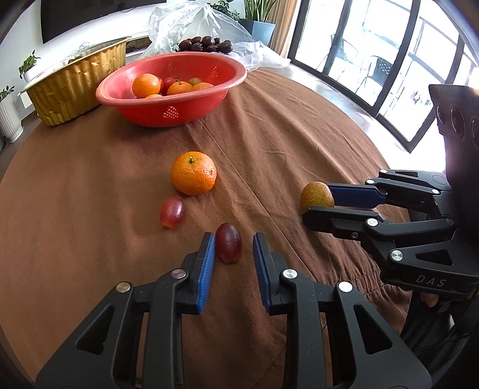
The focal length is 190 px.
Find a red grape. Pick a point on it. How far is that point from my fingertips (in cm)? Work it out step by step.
Where the fingertips would meet: at (233, 240), depth ≈ 13.1 cm
Red grape: at (228, 242), depth ≈ 12.0 cm
Forward = object depth - fingertip depth = 12.0 - 13.1 = -1.1 cm
Right of the fingertips ≈ -0.3 cm
Down from the fingertips ≈ -0.1 cm
Total distance = √(forward² + right² + down²) = √((-1.1)² + (-0.3)² + (-0.1)²) = 1.1 cm
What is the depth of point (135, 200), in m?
0.144
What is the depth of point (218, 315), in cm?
10.3
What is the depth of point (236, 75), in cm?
19.1
